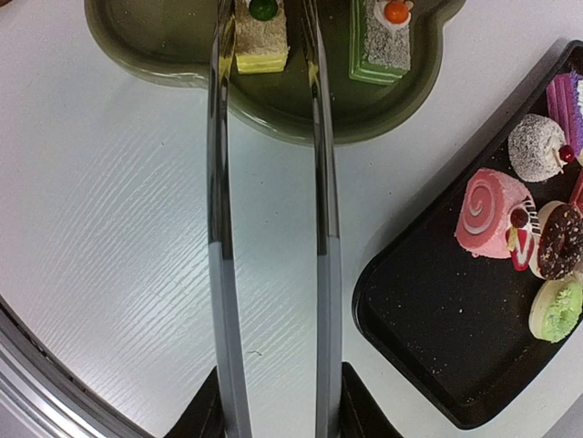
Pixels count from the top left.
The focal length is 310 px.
Say the move that gets the fingers lined up with the yellow cake @ column 261, row 49.
left by 10 millimeters and up by 102 millimeters
Could you estimate how far the chocolate doughnut @ column 551, row 260 is from the camera?
187 millimeters
Estimate the distance from the fingertips to the black tray @ column 444, row 312.
178 millimeters
how far is the chocolate doughnut @ column 551, row 260 off the gripper centerline, left or right?
right by 216 millimeters
